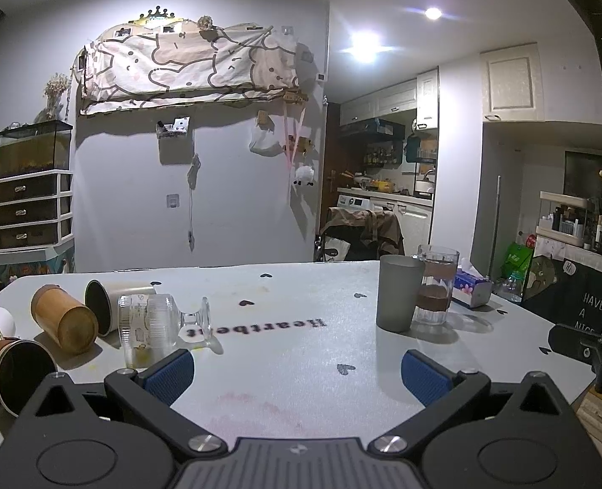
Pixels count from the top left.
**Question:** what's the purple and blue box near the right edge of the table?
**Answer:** it looks like a tissue box

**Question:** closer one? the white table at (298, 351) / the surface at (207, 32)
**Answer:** The white table at (298, 351)

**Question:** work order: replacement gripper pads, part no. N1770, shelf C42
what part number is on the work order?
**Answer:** N1770

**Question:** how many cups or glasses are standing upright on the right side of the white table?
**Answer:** there are two standing upright there.

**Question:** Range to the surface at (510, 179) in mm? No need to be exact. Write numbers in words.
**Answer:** One thousand eight hundred twenty-five millimetres

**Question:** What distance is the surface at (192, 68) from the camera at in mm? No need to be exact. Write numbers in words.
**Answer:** One thousand one hundred thirty-five millimetres

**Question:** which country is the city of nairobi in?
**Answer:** kenya

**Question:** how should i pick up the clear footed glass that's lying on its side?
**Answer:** grip it gently around the body and lift it slowly, since glass can break or roll.

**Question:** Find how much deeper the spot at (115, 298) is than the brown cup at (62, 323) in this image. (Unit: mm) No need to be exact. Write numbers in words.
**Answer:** Seventy-two millimetres

